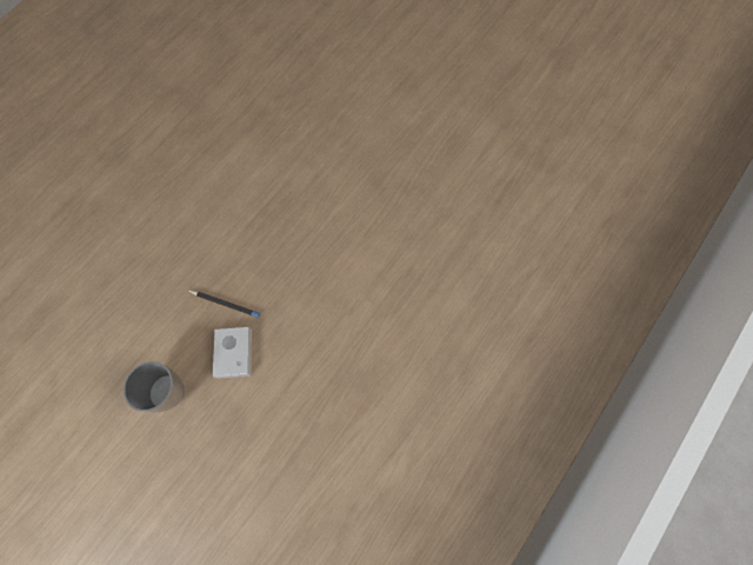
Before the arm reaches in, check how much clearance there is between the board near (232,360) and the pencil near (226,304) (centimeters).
1.7cm
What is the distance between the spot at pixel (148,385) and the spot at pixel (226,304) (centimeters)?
14.1cm
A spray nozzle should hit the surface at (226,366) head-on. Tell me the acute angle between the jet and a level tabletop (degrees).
90 degrees
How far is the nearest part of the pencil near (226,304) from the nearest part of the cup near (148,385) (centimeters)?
10.6cm
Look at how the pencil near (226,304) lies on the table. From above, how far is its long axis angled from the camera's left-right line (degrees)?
20 degrees
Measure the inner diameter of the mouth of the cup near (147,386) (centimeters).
5.5cm
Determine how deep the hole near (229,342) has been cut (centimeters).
1.3cm
